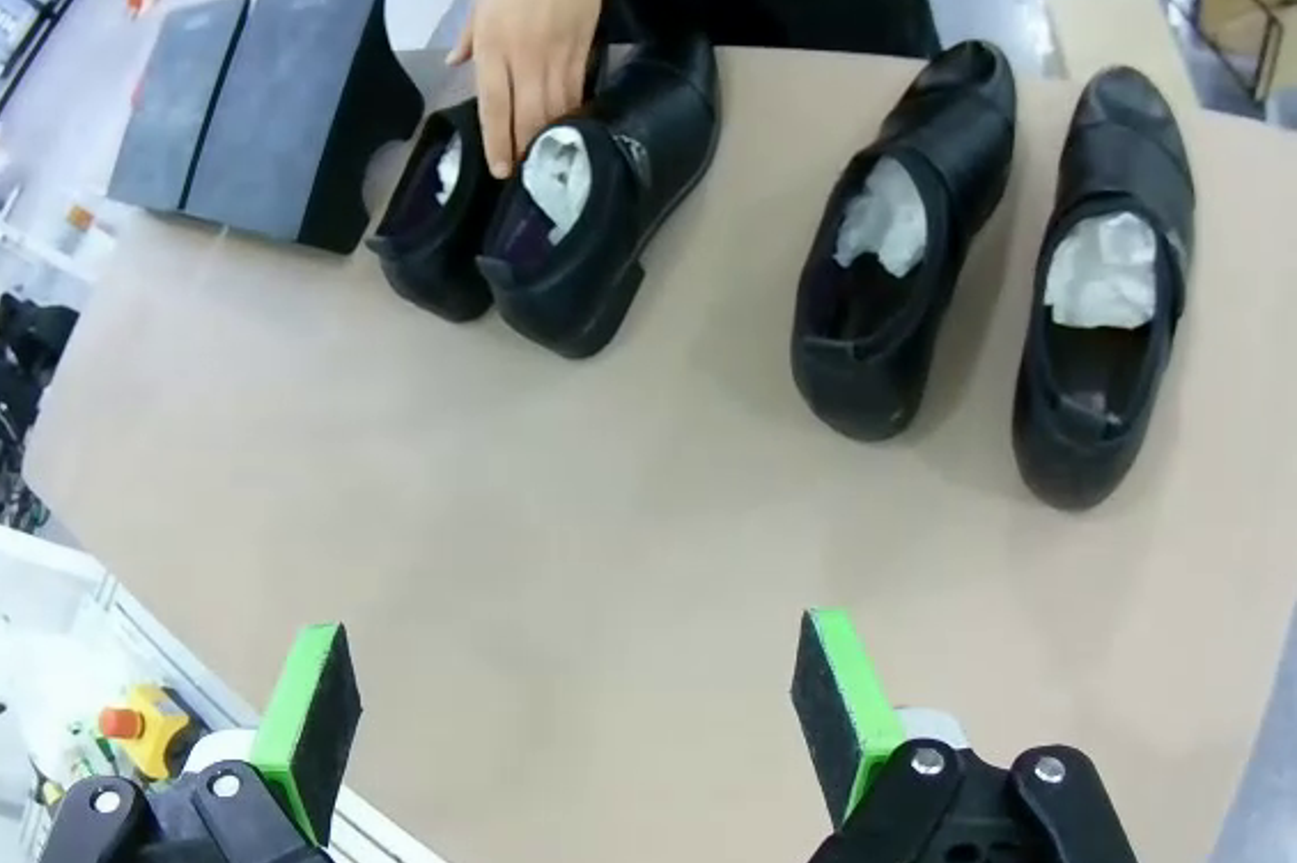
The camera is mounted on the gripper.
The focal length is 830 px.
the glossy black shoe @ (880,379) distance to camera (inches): 14.5
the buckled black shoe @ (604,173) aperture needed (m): 0.099
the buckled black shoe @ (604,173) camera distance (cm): 48.6
